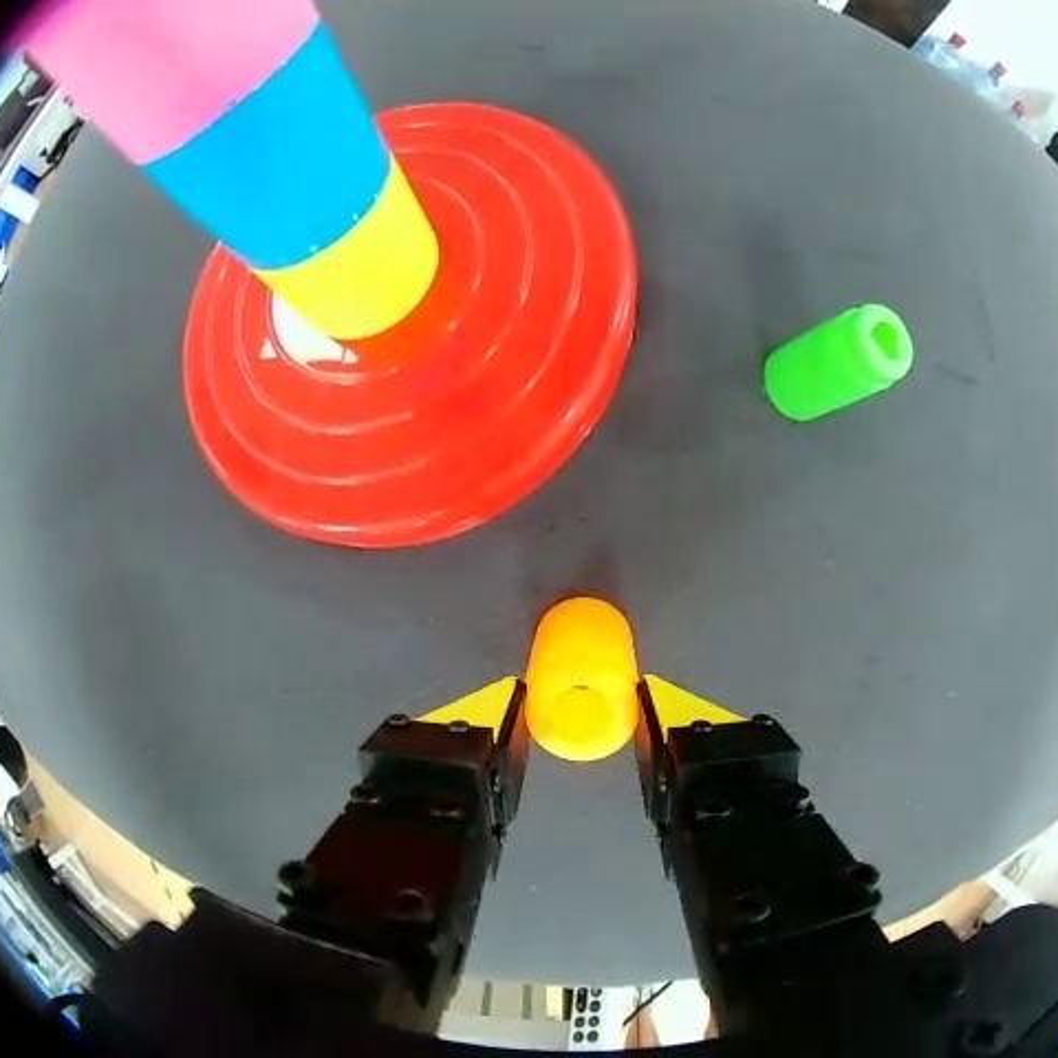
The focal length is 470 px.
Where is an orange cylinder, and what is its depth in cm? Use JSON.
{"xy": [583, 671], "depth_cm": 9.9}
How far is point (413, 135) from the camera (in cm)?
12.0
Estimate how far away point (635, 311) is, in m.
0.151
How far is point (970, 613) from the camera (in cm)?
16.9
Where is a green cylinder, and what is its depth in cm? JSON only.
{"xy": [856, 353], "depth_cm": 10.6}
